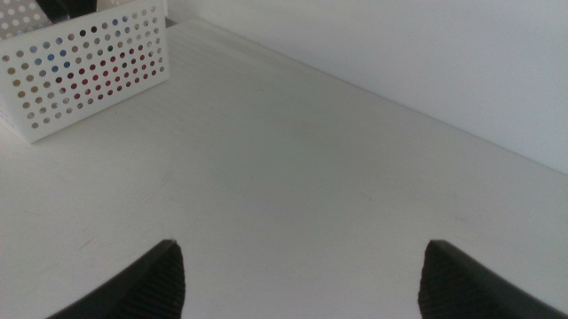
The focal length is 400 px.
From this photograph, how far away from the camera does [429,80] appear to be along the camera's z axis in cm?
60.6

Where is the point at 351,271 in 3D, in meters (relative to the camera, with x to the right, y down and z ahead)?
(0.071, 0.117, 0.419)

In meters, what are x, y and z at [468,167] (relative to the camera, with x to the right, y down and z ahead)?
(0.248, 0.011, 0.544)

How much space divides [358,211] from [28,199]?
0.389 meters

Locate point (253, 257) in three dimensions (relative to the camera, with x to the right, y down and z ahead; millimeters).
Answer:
(-33, 105, 428)

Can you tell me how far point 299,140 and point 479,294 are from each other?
19.31 inches

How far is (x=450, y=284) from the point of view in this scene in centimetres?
10.0

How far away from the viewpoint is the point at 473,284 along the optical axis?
90mm

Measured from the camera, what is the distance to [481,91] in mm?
565

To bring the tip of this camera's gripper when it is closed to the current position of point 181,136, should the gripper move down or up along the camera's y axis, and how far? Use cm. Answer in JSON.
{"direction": "up", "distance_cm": 6.3}

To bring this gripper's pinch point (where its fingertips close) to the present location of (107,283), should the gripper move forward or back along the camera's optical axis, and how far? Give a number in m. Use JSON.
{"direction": "back", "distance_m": 0.030}

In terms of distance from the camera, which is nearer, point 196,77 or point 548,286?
point 548,286

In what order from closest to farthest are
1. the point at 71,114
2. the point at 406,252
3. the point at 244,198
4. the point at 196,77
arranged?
the point at 406,252, the point at 244,198, the point at 71,114, the point at 196,77

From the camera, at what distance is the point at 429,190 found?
0.510m

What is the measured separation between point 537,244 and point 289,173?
29.6cm

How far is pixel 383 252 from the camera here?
0.438 m

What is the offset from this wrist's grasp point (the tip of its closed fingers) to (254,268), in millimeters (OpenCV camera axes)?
(-37, 83, 299)

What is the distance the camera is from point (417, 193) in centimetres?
50.5

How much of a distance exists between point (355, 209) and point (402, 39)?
0.919 ft

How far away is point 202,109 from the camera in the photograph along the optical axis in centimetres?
62.0

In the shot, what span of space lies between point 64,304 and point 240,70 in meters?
0.462

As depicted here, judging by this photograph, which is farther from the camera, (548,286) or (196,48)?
(196,48)

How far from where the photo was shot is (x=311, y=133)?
0.587m

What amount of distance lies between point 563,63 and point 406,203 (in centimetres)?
25.1

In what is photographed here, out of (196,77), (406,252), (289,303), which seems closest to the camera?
(289,303)

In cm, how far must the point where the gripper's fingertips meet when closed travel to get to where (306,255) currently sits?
32.2

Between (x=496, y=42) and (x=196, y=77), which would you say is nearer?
(x=496, y=42)
